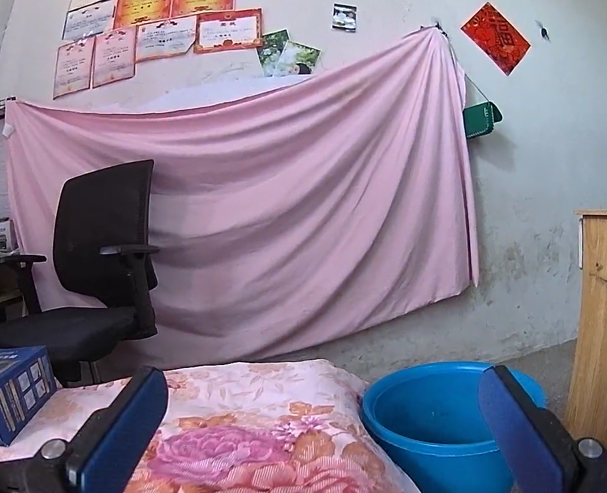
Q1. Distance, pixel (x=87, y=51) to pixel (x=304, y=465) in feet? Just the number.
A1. 5.7

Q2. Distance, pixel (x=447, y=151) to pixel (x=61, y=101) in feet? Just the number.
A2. 5.4

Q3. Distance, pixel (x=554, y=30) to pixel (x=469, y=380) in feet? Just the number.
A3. 6.9

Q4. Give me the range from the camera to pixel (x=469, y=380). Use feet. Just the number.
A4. 1.8

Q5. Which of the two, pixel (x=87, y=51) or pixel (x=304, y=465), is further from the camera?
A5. pixel (x=87, y=51)

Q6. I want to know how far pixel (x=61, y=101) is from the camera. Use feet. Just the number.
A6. 4.0

